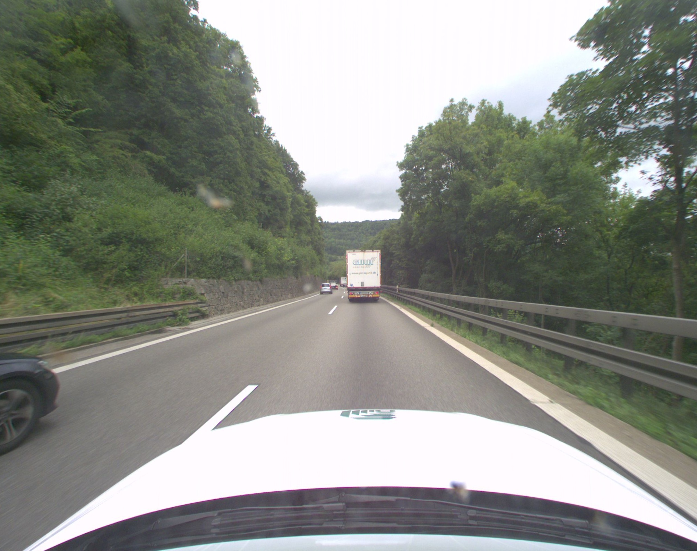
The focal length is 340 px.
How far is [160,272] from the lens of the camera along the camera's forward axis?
46.4 feet

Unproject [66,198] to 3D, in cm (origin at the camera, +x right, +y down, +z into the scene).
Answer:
(-1070, -287, 1337)

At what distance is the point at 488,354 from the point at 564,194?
11970 mm

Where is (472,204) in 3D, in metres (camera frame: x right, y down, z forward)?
(6.65, -3.68, 17.65)

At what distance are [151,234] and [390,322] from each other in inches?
402

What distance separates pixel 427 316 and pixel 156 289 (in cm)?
1153

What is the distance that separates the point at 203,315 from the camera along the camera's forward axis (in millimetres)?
14447

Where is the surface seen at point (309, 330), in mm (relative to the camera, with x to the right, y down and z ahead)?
(-1234, 1773, 10880)

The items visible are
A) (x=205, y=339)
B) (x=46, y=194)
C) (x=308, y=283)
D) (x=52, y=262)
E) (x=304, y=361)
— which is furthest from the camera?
(x=308, y=283)

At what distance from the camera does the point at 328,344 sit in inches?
336

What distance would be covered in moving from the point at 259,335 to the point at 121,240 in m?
7.65

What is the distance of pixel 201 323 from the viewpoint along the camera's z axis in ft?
43.9

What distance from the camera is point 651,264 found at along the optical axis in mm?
12507

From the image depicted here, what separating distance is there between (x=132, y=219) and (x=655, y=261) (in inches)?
810

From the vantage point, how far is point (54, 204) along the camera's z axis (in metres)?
13.1

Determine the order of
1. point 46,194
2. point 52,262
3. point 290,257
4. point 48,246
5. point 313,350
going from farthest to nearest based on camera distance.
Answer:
point 290,257
point 46,194
point 48,246
point 52,262
point 313,350

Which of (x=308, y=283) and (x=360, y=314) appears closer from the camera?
(x=360, y=314)

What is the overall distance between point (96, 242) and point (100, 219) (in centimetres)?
84

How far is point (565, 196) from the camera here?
1464 cm

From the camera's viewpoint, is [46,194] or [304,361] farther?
[46,194]

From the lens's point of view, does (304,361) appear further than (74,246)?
No

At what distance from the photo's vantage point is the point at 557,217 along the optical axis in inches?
638

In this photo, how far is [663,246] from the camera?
9503mm
